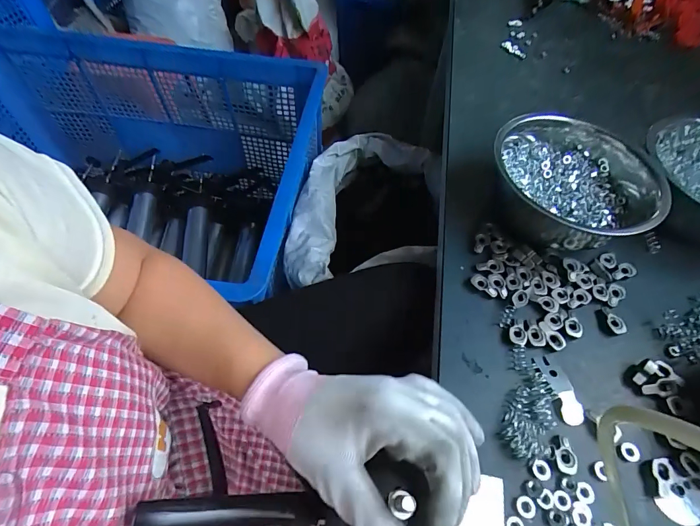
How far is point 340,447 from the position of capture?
20.9 cm

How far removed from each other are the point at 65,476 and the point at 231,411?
0.230m

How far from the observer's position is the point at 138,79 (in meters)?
0.857

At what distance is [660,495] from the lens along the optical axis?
0.297 metres

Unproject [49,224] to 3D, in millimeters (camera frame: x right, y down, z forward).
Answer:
(-178, -23, 221)

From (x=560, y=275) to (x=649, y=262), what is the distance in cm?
11.9

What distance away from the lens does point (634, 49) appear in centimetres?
65.9

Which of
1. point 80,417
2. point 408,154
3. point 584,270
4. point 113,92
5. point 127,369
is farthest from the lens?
point 113,92

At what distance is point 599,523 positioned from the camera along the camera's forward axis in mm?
284

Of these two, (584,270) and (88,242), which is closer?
(88,242)

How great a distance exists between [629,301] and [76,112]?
115.4cm

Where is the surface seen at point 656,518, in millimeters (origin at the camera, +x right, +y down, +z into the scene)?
(241, 201, 295)

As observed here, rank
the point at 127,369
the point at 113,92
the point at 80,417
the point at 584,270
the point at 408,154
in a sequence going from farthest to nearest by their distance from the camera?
the point at 113,92 > the point at 408,154 > the point at 584,270 > the point at 127,369 > the point at 80,417

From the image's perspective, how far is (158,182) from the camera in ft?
3.114

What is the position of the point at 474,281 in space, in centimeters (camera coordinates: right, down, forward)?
(13.1, 2.0, 39.2)

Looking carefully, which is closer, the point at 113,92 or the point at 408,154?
the point at 408,154

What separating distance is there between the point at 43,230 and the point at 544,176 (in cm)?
47.3

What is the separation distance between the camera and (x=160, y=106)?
90.9 cm

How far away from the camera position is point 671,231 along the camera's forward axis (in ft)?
1.439

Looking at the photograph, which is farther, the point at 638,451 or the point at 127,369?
the point at 638,451

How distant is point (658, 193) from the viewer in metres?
0.361

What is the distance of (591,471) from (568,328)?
0.126m

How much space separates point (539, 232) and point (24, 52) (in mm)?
1097
